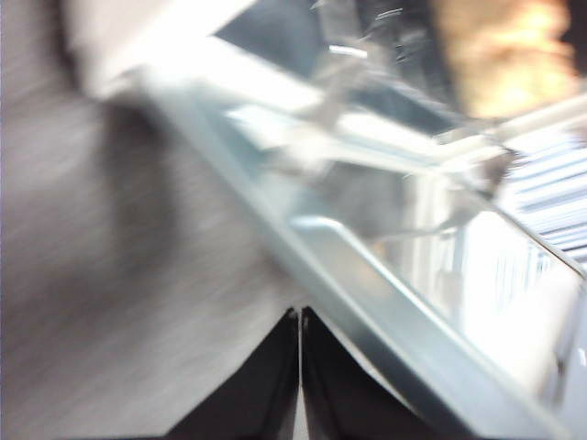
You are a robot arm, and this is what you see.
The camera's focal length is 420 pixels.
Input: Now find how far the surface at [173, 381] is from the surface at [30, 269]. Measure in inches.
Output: roughly 2.6 in
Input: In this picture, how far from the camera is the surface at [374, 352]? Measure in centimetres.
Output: Maybe 16.7 cm.
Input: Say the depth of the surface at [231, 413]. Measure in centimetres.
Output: It's 7.0 cm away.
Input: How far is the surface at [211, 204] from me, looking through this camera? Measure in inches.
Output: Around 8.1 in.
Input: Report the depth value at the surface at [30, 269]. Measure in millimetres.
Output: 135 mm.
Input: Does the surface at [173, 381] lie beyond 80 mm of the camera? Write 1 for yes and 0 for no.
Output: 1
